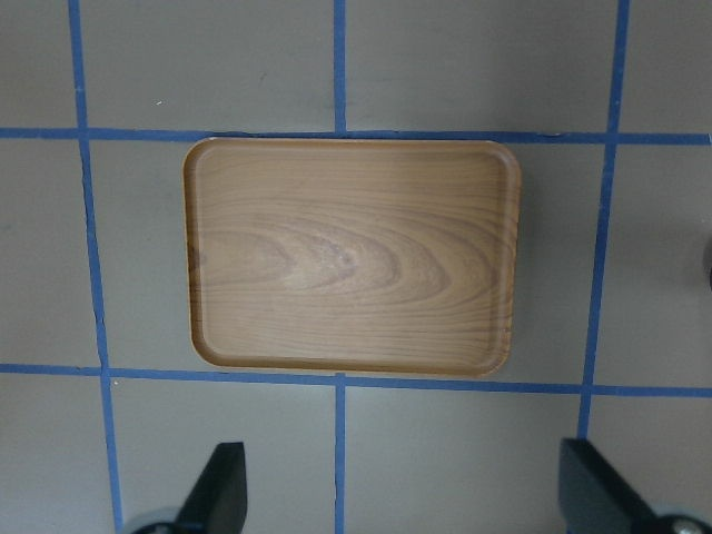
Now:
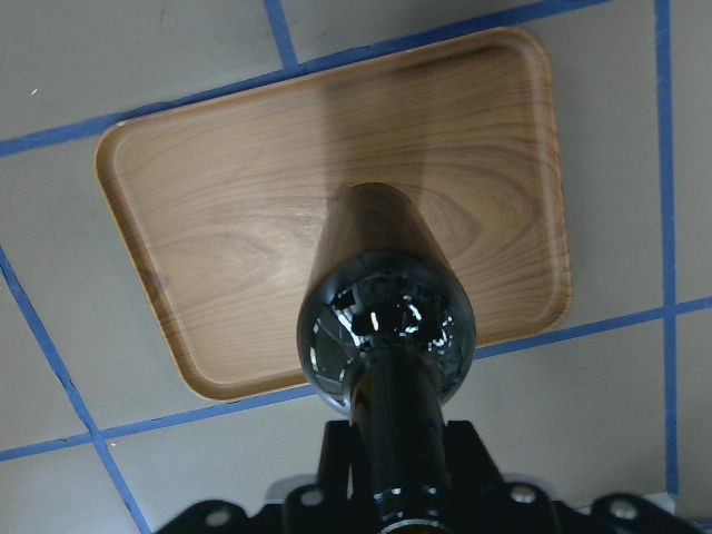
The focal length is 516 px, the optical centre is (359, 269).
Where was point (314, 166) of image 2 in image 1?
[337, 203]
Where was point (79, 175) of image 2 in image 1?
[169, 166]
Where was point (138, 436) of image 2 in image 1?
[138, 382]
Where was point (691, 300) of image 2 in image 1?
[605, 385]
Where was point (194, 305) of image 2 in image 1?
[218, 284]
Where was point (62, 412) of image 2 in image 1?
[87, 344]
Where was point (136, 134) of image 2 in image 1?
[219, 148]
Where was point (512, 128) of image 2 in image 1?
[487, 213]
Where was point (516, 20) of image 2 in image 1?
[504, 139]
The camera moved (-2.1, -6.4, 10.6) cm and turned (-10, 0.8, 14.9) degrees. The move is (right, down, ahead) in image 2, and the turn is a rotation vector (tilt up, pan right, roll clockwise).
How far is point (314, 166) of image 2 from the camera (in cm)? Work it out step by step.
Match in image 1: (337, 203)
Lens distortion: small
With the camera's turn undone = (337, 203) rotated by (10, -0.8, -14.9) degrees = (300, 119)
Shift in y = 119 - 166 = -47 px
Pixels from centre = 119 - 269 = -150 px
Depth = (focal length · move down - pixels from centre · move ahead) / shift = (516 · (-6.4) - (-150) · 10.6) / (-47) = (-3302.4 - (-1590)) / (-47) = -1712.4 / (-47) = 36.4 cm
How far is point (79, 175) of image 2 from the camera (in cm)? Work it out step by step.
Match in image 1: (169, 166)
Lens distortion: small
With the camera's turn undone = (169, 166) rotated by (10, -0.8, -14.9) degrees = (119, 125)
Shift in y = 125 - 175 = -50 px
Pixels from centre = 125 - 269 = -144 px
Depth = (focal length · move down - pixels from centre · move ahead) / shift = (516 · (-6.4) - (-144) · 10.6) / (-50) = (-3302.4 - (-1526.4)) / (-50) = -1776 / (-50) = 35.5 cm
